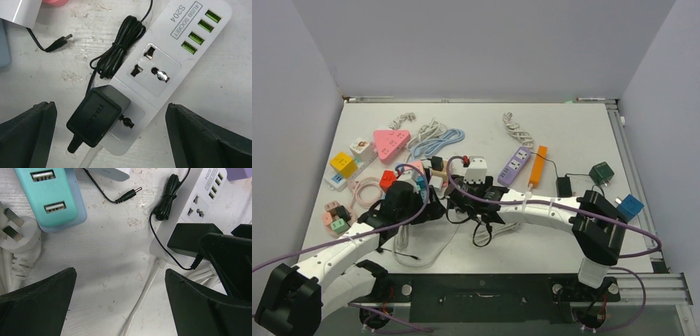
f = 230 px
Input: Could you work out how far sideways the hand must move to line up with the white power strip at x=168, y=53?
Options: right 1.9 in | left 1.9 in
Output: right 1.9 in
Input: depth from camera for the black plug at x=95, y=116
Options: 12.9 in | 6.1 in | 4.2 in | 8.8 in
Output: 6.1 in
Input: My fingers vs the black plug at x=95, y=116: how far apart, left to right in inches?
Output: Left 0.4 in.
Input: How far away along the pointing direction is the white power strip at x=168, y=53 from the gripper fingertips?
Options: 0.6 in | 2.3 in | 0.3 in | 1.2 in
Output: 2.3 in
